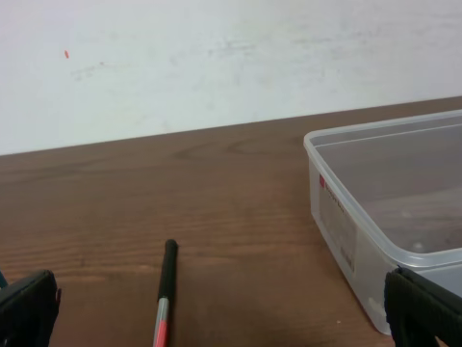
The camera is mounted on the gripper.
Sideways, where's the black rounded tool handle compared to the fingertips, in inches? Digits only. Count left as positive.
=> 2.4
What's the remaining forward stroke to the black rounded tool handle, in inches? Digits only.
=> 6.6
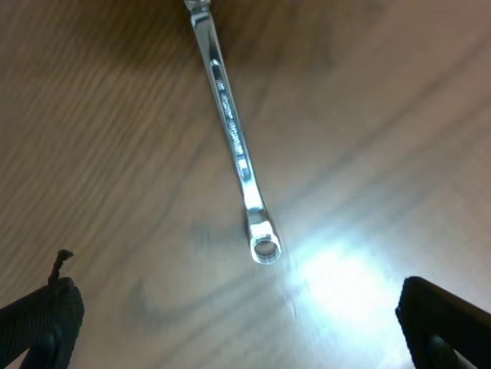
Sideways, where's the silver wrench compared to the fingertips, in inches? Digits only. Use signs: + is left.
=> -0.6
What's the remaining forward stroke to the silver wrench, in inches? Digits only.
=> 4.0
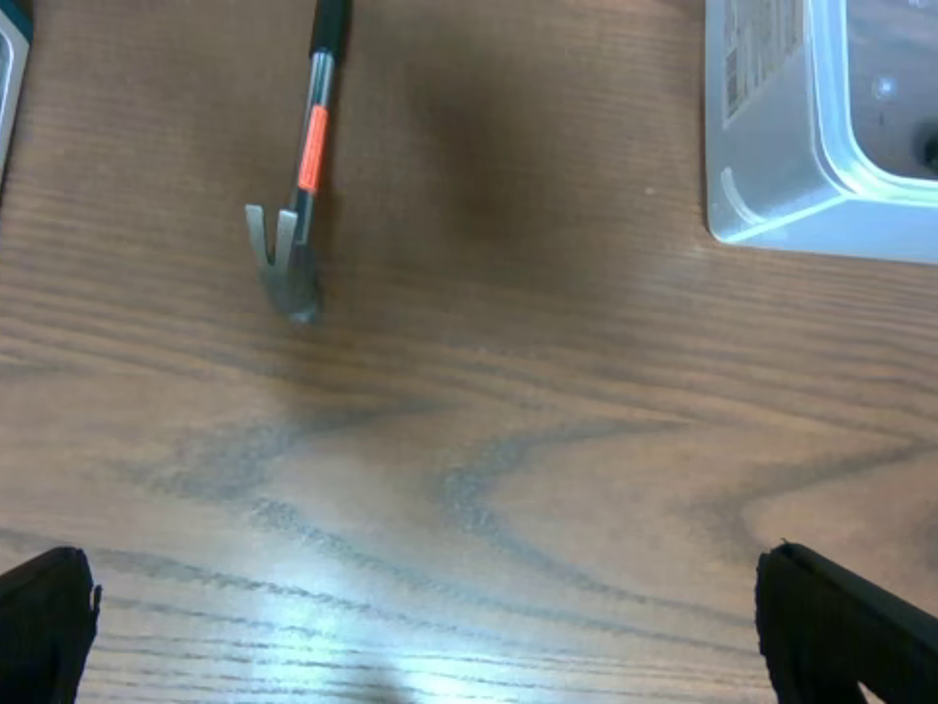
Sideways, where's the long orange-red sticker compared to the fingertips, in inches? Digits only. Positive means left.
=> 1.9
What's the remaining forward stroke to the long orange-red sticker, in inches? Digits only.
=> 7.0
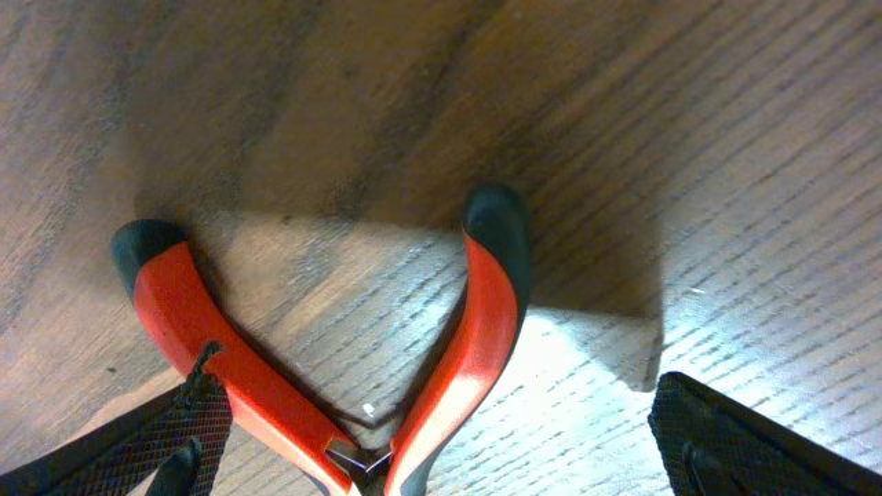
Sideways, where's the pliers compared to the fingertips, in inches? Digits only. Positive means left.
=> 2.1
What's the remaining forward stroke to the pliers, in inches? Digits only.
=> 0.3
